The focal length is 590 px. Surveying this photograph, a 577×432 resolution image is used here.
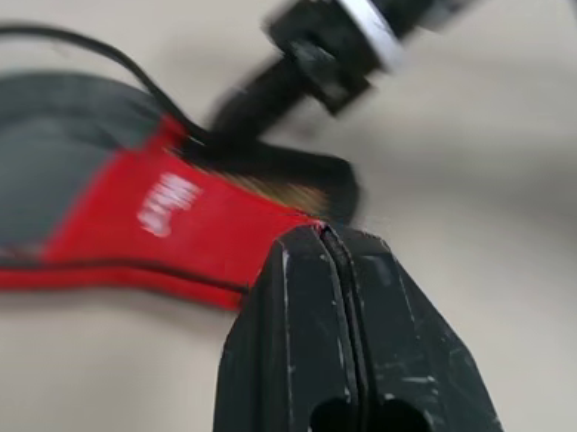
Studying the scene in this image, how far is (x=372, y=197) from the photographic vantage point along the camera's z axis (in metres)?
0.32

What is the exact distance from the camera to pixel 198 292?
0.26 meters

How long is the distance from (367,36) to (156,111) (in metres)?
0.14

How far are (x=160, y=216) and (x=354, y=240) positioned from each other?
214 millimetres

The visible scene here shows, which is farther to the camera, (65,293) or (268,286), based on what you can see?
(65,293)

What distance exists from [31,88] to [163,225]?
15.6 centimetres

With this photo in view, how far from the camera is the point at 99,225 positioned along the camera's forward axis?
282mm

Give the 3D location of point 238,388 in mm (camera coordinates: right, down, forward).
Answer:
(-6, 20, 67)

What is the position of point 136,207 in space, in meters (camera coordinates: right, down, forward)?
(-0.076, -0.004, 0.291)

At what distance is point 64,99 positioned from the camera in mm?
354

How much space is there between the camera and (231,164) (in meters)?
0.32

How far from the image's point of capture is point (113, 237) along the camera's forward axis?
0.906 ft

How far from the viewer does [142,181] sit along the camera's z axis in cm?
30.4

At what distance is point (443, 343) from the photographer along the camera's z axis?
2.68 inches

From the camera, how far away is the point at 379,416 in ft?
0.20

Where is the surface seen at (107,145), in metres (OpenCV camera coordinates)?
(-0.102, -0.040, 0.326)

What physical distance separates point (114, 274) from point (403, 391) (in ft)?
0.73

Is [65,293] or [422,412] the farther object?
[65,293]

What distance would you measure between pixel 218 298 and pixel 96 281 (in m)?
0.06
